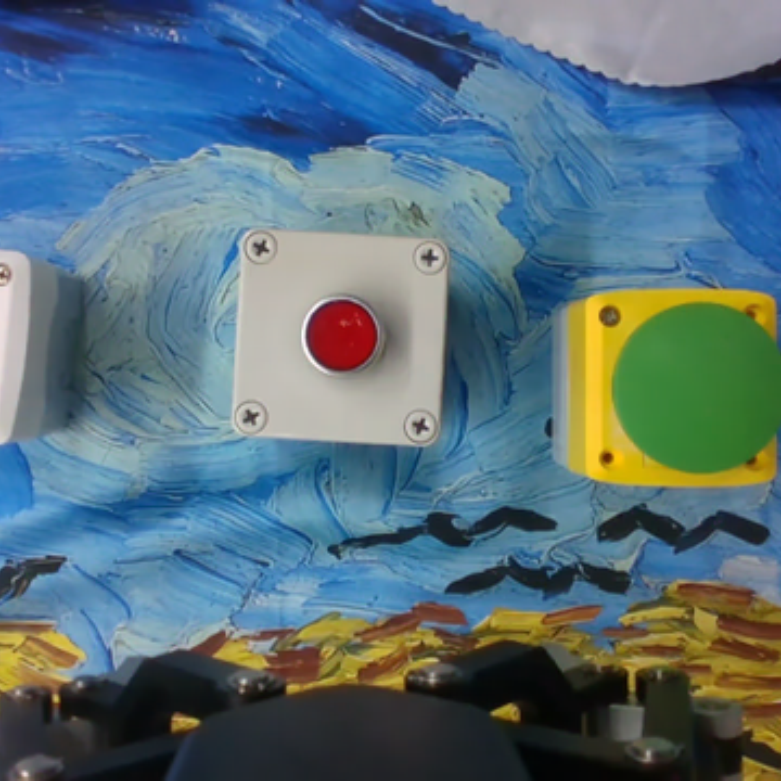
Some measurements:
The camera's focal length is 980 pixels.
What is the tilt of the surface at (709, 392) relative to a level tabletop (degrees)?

3

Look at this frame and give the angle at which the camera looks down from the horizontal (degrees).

87

